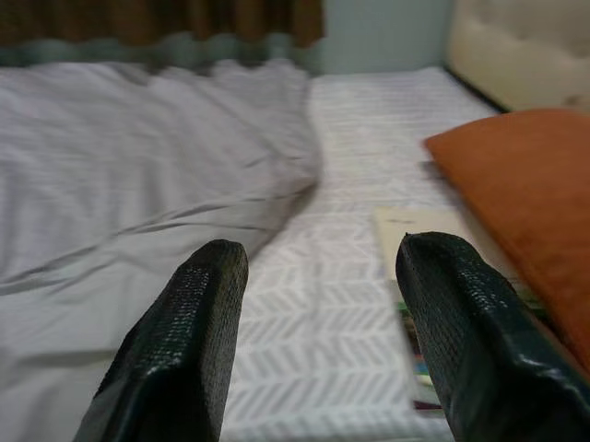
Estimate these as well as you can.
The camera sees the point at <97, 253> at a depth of 42.2 cm.
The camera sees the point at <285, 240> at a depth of 51.3 cm.
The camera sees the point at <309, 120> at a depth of 79.7 cm.
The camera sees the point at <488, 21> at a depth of 82.2 cm.
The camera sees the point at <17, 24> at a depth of 94.2 cm.
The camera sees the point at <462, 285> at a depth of 6.9 cm.
